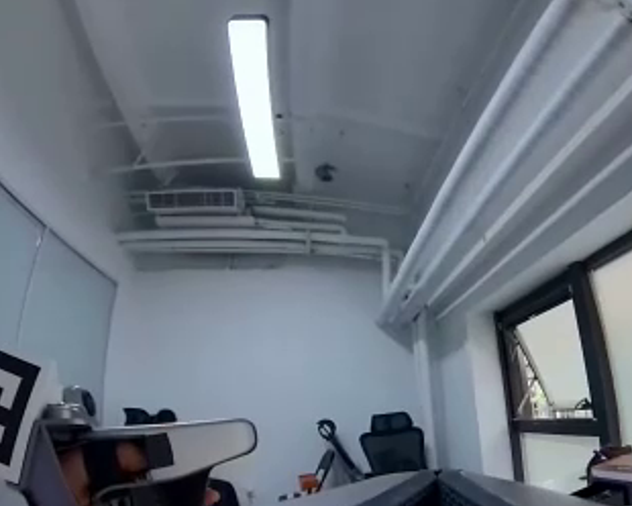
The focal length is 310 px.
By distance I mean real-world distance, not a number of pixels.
The straight-line distance between pixel column 361, row 196 and pixel column 431, row 123 is 3.8 ft.
The camera depth at pixel column 502, row 474 is 4.8 ft.
A string stretched from pixel column 531, row 245 to pixel column 502, row 474 would measure 5.2 ft.
The distance between the lens and pixel column 557, row 309 is 4.8 ft.
Weighing pixel column 431, row 123 against pixel column 194, row 282 for camera distance, the nearer is pixel column 431, row 123.
Seen from the camera, pixel column 492, row 362 lies at a depth of 6.1 ft.
In the comparison between pixel column 531, row 245 and pixel column 361, row 196, the closer to the camera is pixel column 531, row 245.
